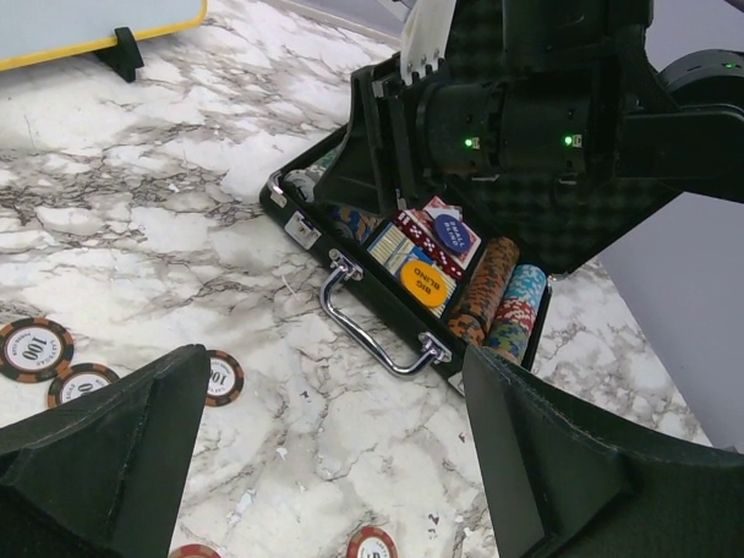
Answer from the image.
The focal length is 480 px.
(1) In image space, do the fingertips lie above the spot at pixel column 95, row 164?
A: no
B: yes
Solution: A
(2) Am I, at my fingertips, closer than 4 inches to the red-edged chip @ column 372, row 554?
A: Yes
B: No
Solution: B
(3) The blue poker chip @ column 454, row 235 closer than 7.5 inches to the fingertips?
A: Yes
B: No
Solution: B
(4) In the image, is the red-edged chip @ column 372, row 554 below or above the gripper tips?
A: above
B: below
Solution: B
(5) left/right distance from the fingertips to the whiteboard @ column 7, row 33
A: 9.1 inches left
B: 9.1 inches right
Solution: A
